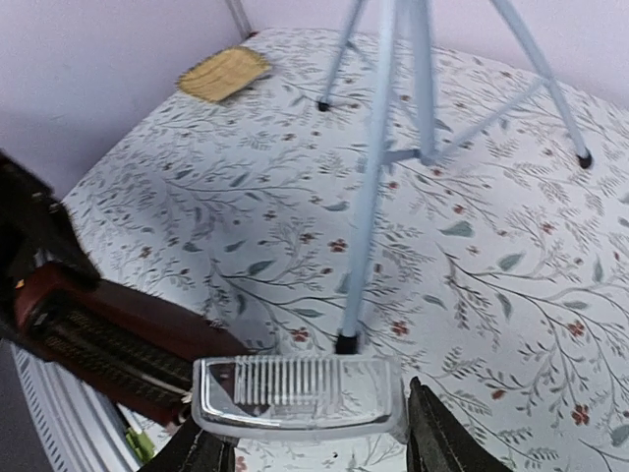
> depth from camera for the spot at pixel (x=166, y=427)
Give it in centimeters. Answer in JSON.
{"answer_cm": 19.8}
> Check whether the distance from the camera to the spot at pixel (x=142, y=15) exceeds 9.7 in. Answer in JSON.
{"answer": true}
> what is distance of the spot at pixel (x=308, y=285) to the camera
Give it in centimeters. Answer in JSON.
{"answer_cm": 31.9}
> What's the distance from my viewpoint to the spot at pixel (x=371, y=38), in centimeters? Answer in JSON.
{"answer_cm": 57.8}
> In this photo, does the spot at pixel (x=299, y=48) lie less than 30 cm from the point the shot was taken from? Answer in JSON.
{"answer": false}
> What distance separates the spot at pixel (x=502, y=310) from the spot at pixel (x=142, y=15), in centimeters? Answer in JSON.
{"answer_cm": 84.4}
